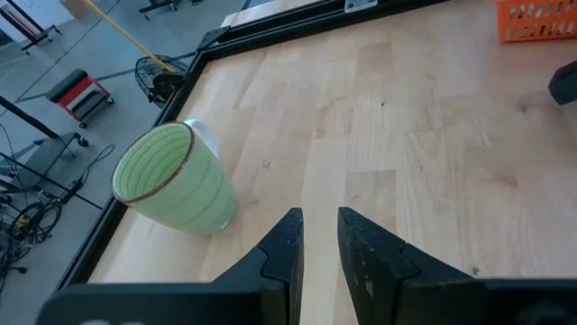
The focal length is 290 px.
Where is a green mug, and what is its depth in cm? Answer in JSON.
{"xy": [171, 181], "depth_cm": 23.1}
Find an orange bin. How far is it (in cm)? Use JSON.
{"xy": [532, 19], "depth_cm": 28.9}
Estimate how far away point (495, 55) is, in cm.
31.8
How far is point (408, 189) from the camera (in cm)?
26.4
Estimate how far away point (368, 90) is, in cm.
35.9
